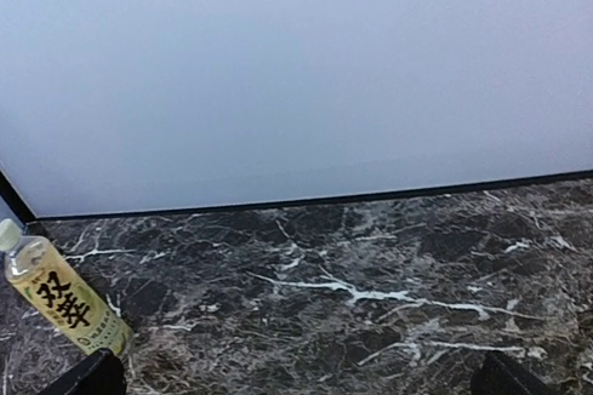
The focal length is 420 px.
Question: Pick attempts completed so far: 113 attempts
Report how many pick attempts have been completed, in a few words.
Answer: 113 attempts

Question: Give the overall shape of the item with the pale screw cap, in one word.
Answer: Cylindrical

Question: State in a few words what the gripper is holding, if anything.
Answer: Nothing, it's empty

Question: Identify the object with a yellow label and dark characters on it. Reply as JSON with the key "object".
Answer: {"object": "bottle"}

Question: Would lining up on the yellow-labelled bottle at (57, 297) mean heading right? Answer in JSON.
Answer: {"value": false}

